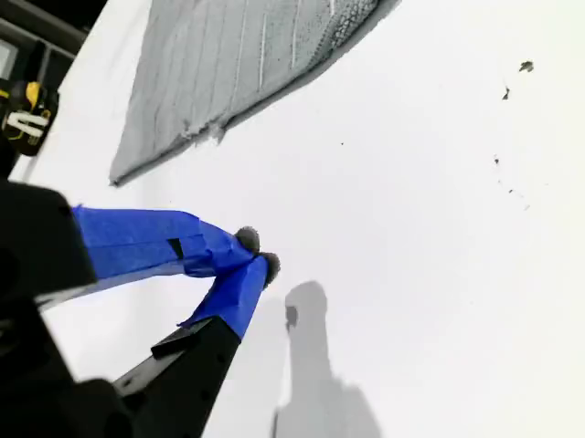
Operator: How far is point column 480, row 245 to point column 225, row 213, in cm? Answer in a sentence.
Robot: The real-world distance between point column 480, row 245 and point column 225, row 213 is approximately 13.2 cm.
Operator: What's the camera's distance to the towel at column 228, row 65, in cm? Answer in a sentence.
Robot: The distance from the camera to the towel at column 228, row 65 comes out to 25.2 cm.
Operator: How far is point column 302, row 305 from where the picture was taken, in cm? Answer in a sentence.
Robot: Along the camera's viewing axis, point column 302, row 305 is 15.8 cm out.
